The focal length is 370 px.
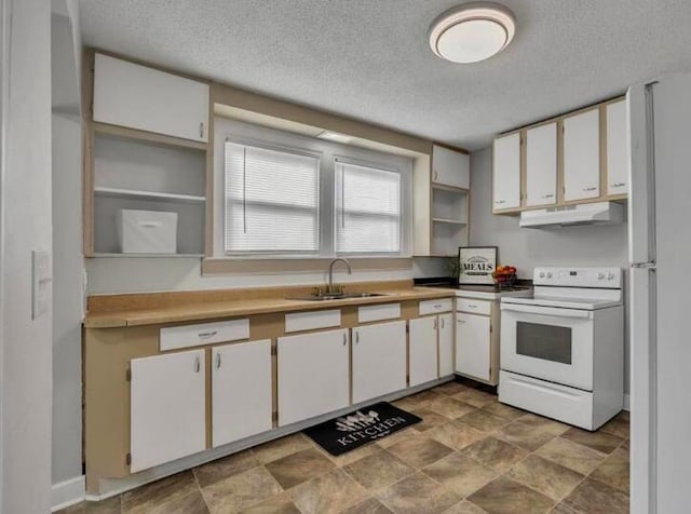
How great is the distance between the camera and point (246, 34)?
203 cm

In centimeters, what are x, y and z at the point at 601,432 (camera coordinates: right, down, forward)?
(183, 125, 263)

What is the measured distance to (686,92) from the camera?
115cm

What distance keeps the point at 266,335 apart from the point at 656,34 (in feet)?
9.37

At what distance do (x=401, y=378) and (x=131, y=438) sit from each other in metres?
2.01

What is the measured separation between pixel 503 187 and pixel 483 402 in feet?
6.49

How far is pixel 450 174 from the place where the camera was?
4047 millimetres

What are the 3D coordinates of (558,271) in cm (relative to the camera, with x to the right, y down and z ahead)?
(196, 13, 338)

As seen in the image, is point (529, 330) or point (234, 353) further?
point (529, 330)

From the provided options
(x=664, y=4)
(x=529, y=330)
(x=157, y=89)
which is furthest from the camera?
(x=529, y=330)

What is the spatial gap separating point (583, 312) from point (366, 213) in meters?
2.02

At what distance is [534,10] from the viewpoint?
1837 mm

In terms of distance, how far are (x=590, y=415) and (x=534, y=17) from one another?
2.58m

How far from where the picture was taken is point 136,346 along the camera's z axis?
6.47ft

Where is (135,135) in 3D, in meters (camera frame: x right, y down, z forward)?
(-1.28, -0.74, 2.24)

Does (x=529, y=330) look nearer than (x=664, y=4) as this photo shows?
No

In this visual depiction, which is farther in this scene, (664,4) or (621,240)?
(621,240)

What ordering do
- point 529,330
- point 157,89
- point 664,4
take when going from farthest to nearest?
point 529,330
point 157,89
point 664,4

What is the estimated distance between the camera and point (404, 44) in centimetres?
214

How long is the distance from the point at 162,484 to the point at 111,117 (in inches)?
82.9

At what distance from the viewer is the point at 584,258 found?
332cm

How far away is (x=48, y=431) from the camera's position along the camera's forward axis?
0.84 m

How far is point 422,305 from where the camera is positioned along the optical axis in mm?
3344
